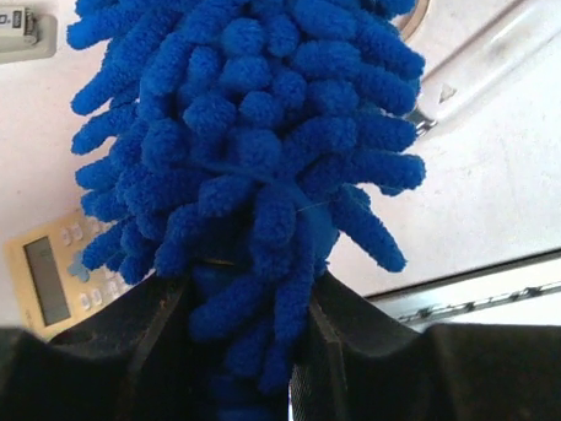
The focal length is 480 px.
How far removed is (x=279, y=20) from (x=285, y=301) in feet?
0.20

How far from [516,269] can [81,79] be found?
12.56 inches

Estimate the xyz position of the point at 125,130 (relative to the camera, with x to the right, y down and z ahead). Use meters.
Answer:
(-0.038, -0.020, 0.116)

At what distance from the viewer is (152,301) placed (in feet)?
0.31

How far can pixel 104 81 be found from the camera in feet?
0.37

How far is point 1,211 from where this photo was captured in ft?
1.16

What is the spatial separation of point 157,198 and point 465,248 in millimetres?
233

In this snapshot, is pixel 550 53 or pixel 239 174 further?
pixel 550 53

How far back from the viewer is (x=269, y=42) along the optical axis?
0.10 metres

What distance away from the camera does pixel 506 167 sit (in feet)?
0.95

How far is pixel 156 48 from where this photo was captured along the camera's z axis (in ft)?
0.35

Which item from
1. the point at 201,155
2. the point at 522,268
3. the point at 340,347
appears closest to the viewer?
the point at 340,347

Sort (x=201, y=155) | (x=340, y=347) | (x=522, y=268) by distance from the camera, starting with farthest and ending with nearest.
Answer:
(x=522, y=268) > (x=201, y=155) > (x=340, y=347)

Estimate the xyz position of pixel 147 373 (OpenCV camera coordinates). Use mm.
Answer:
(-17, 21, 61)

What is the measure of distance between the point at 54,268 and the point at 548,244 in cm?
31.3

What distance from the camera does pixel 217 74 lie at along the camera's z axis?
0.10m

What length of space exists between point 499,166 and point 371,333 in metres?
0.24

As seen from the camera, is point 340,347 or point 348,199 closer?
point 340,347

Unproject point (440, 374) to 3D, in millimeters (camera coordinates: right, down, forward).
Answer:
(13, 13, 40)

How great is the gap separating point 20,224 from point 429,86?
30.3 centimetres

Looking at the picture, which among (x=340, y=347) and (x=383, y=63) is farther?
(x=383, y=63)

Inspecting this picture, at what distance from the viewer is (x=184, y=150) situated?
4.09 inches

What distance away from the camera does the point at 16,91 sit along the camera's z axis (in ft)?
1.18
